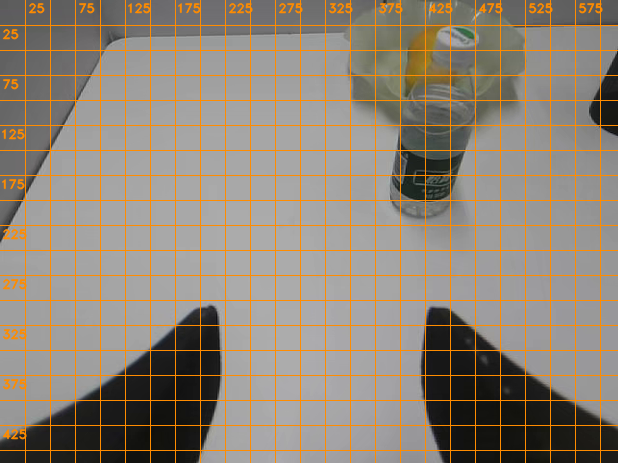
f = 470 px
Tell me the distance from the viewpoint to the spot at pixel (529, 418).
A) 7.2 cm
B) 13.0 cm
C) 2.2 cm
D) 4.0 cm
A)
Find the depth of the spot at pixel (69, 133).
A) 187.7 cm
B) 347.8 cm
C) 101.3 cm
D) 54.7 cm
D)
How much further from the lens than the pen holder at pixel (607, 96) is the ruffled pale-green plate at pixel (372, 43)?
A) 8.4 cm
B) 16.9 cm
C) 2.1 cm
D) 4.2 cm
A)
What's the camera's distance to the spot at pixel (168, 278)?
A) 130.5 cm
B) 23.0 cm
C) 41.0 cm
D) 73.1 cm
C)
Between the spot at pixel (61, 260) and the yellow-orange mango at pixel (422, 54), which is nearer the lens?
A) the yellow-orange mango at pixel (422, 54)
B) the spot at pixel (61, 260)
B)
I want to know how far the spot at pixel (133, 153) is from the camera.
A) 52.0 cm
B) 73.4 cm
A)
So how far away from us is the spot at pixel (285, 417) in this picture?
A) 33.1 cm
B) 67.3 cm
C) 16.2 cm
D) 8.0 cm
A)
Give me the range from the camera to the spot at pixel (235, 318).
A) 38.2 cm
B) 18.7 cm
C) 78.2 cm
A)
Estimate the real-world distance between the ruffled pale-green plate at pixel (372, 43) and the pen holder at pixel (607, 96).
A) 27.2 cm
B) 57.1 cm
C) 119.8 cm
A)
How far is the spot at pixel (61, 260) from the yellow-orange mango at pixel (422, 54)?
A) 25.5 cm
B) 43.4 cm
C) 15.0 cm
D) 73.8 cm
B)
